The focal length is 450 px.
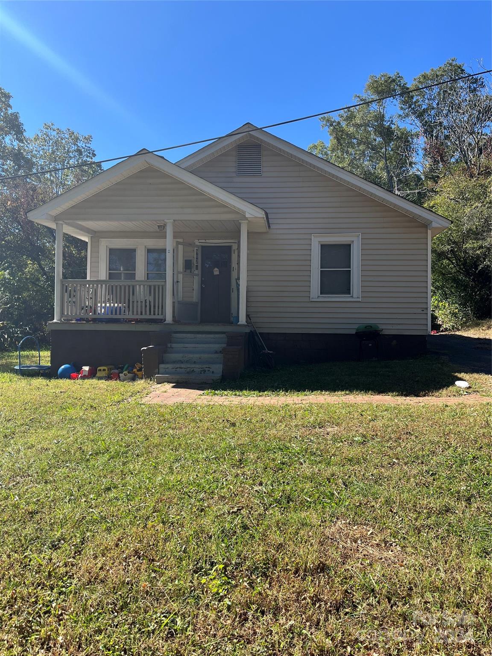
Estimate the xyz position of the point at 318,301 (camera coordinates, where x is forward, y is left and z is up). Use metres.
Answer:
(11.89, -1.93, 0.69)

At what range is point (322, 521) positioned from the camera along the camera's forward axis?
3133 mm

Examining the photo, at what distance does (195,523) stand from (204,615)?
0.80m

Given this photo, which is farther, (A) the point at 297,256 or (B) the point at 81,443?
(A) the point at 297,256

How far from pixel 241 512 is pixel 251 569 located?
62 cm

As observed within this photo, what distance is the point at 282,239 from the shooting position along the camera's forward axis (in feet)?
39.2

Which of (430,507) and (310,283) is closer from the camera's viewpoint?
(430,507)

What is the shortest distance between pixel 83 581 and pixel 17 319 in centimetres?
2006

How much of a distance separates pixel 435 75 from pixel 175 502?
3833 cm

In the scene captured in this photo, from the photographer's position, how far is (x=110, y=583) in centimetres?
253

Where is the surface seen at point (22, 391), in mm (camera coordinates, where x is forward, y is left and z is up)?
(7789, 3867, -1106)

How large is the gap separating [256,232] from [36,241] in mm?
19477

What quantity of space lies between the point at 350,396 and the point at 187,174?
590 cm

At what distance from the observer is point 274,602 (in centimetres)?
239

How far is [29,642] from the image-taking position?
219 cm

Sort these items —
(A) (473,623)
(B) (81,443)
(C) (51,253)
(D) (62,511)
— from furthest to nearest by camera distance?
(C) (51,253) → (B) (81,443) → (D) (62,511) → (A) (473,623)

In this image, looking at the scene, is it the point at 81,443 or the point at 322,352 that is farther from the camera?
the point at 322,352

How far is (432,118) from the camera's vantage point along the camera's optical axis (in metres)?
32.1

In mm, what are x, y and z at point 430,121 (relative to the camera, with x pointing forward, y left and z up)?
(32188, -13197, 14818)

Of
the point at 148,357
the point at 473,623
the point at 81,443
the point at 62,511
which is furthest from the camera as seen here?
the point at 148,357

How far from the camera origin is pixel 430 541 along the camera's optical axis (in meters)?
2.89

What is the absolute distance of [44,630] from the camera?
7.38 ft

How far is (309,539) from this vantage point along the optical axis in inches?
114
